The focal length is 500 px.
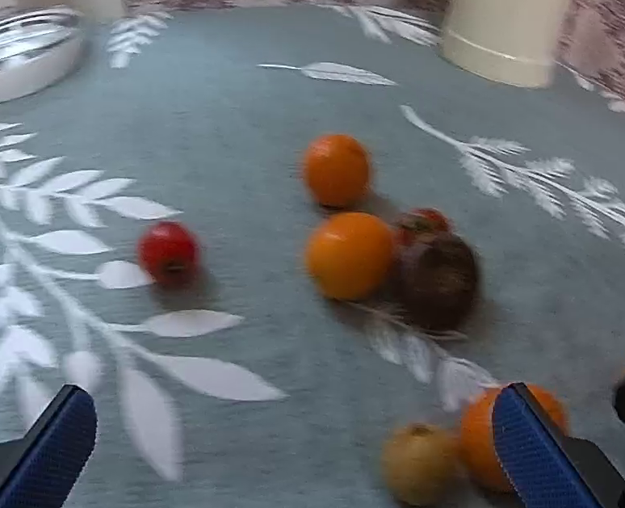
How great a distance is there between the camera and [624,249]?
0.871ft

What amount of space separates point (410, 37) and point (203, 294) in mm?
420

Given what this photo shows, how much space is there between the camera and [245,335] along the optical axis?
0.205 meters

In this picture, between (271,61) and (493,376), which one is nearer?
(493,376)

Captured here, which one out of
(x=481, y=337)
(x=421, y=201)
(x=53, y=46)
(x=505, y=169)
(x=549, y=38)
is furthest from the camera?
(x=549, y=38)

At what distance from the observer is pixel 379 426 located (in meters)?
0.178

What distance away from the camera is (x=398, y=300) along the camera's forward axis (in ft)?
0.730

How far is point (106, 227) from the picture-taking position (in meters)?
0.247

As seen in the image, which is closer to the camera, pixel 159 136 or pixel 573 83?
pixel 159 136

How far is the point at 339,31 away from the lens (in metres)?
0.488

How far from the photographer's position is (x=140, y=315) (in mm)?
208

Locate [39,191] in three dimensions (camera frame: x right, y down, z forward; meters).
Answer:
(-0.164, -0.038, 0.265)

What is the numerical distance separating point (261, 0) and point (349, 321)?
1.718ft

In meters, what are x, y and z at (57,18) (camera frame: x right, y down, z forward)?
(-0.255, -0.239, 0.414)

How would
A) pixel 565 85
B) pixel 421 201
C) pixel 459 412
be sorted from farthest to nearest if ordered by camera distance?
1. pixel 565 85
2. pixel 421 201
3. pixel 459 412

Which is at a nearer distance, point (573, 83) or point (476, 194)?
point (476, 194)

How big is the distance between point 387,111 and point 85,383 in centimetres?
27.6

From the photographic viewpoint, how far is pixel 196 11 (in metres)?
0.517

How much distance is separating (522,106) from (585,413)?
0.985 ft

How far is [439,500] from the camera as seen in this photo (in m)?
0.155

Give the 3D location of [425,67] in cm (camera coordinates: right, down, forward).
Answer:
(10.8, -17.5, 43.8)

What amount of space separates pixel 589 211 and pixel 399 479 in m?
0.233

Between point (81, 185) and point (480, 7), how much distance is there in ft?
1.262
